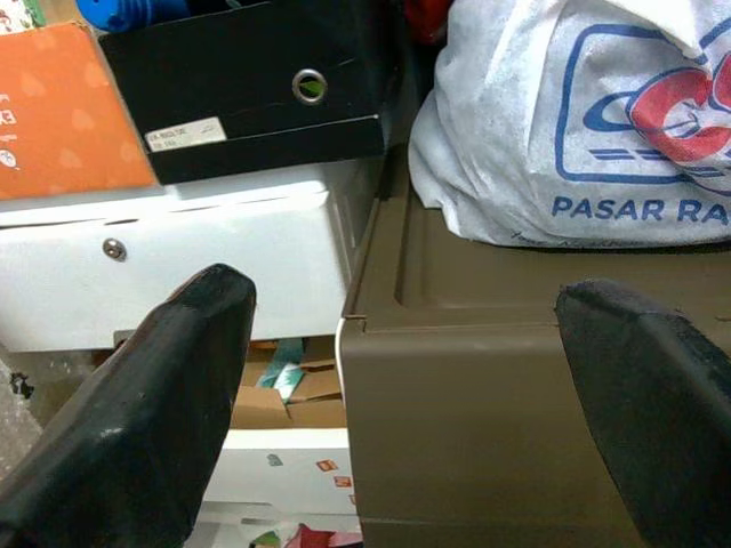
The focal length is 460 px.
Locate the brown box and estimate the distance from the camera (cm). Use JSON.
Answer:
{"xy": [480, 399], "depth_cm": 26.7}

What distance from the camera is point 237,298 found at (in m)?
0.087

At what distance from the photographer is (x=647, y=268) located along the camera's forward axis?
1.042 ft

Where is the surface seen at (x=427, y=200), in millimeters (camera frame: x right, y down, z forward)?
(59, -66, 445)

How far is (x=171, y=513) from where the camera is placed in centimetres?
6.4

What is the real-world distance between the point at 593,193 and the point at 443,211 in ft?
0.439

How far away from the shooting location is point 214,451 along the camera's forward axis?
0.077 meters

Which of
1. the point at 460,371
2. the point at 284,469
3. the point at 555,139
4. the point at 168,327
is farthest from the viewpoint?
the point at 284,469

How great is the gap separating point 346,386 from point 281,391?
0.346 metres

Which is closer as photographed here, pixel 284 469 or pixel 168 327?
pixel 168 327

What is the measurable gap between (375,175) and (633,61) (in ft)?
0.898

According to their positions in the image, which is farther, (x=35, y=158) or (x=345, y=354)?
(x=35, y=158)

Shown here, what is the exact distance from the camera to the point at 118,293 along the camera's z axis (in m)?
0.481

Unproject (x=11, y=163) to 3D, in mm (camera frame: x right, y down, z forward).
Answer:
(-336, -100, 436)

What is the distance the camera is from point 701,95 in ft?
0.918

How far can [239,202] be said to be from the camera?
42.5 cm

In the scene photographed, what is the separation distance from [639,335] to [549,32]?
30.4 centimetres

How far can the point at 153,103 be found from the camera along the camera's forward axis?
1.226 feet
